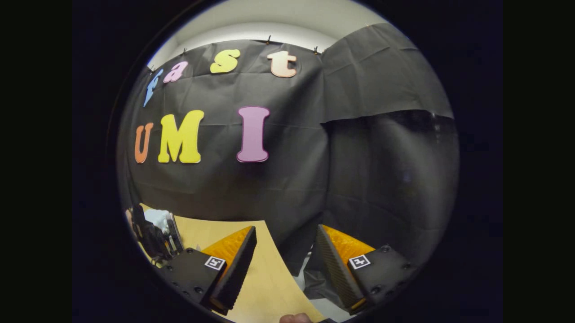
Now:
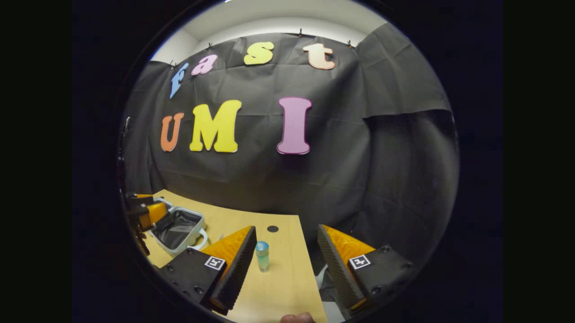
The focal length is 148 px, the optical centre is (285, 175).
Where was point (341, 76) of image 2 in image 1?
[300, 84]
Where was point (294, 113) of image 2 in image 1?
[252, 122]
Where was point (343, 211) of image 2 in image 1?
[307, 213]
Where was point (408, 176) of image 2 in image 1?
[367, 175]
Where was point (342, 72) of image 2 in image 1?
[302, 79]
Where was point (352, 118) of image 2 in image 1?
[310, 123]
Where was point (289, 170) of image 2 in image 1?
[250, 177]
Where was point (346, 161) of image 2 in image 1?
[305, 165]
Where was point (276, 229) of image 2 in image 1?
hidden
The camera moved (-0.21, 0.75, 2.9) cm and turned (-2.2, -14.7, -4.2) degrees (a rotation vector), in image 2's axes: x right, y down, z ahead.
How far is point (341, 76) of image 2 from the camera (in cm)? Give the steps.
Same point in image 1: (300, 84)
Lens distortion: too large to triangulate
Estimated depth ≈ 60.5 cm
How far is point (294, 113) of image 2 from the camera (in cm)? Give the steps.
Same point in image 1: (252, 122)
Lens distortion: too large to triangulate
Estimated depth ≈ 67.6 cm
